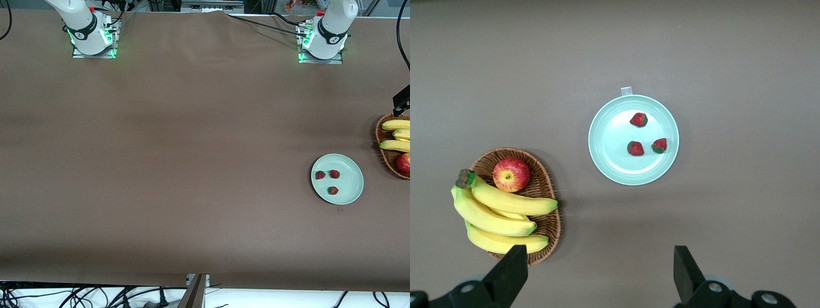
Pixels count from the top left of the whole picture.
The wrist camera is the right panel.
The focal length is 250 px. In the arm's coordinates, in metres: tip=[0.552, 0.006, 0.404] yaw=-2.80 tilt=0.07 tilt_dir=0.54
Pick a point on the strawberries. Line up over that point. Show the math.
Strawberries: pixel (634, 147)
Where the gripper would land: (625, 165)
Offset right in the picture ≈ 0.020 m
Offset up in the picture ≈ 0.043 m
Picture right, in the arm's axes = (cos(yaw), sin(yaw)) = (cos(-2.80), sin(-2.80)) = (-0.942, -0.335)
Picture up, in the arm's axes = (-sin(yaw), cos(yaw)) = (0.335, -0.942)
Move = offset right × picture right + offset up × picture up = 0.020 × (-0.942, -0.335) + 0.043 × (0.335, -0.942) = (-0.004, -0.047) m
New position = tip + move = (0.552, 0.006) + (-0.004, -0.047) = (0.548, -0.041) m
Distance to move = √((-0.004)² + (-0.047)²) = 0.047 m
Already lined up (within 0.02 m)? 0.047 ≥ 0.02, so no
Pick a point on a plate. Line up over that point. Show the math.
Plate: pixel (612, 137)
Where the gripper would land: (625, 165)
Offset right in the picture ≈ -0.030 m
Offset up in the picture ≈ 0.065 m
Picture right, in the arm's axes = (cos(yaw), sin(yaw)) = (cos(-2.80), sin(-2.80)) = (-0.942, -0.335)
Picture up, in the arm's axes = (-sin(yaw), cos(yaw)) = (0.335, -0.942)
Move = offset right × picture right + offset up × picture up = -0.030 × (-0.942, -0.335) + 0.065 × (0.335, -0.942) = (0.050, -0.051) m
New position = tip + move = (0.552, 0.006) + (0.050, -0.051) = (0.602, -0.045) m
Distance to move = √(0.050² + (-0.051)²) = 0.071 m
Already lined up (within 0.02 m)? 0.071 ≥ 0.02, so no
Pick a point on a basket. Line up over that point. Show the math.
Basket: pixel (546, 183)
Where the gripper would land: (625, 165)
Offset right in the picture ≈ -0.179 m
Offset up in the picture ≈ -0.035 m
Picture right, in the arm's axes = (cos(yaw), sin(yaw)) = (cos(-2.80), sin(-2.80)) = (-0.942, -0.335)
Picture up, in the arm's axes = (-sin(yaw), cos(yaw)) = (0.335, -0.942)
Move = offset right × picture right + offset up × picture up = -0.179 × (-0.942, -0.335) + (-0.035) × (0.335, -0.942) = (0.157, 0.093) m
New position = tip + move = (0.552, 0.006) + (0.157, 0.093) = (0.709, 0.099) m
Distance to move = √(0.157² + 0.093²) = 0.182 m
Already lined up (within 0.02 m)? 0.182 ≥ 0.02, so no
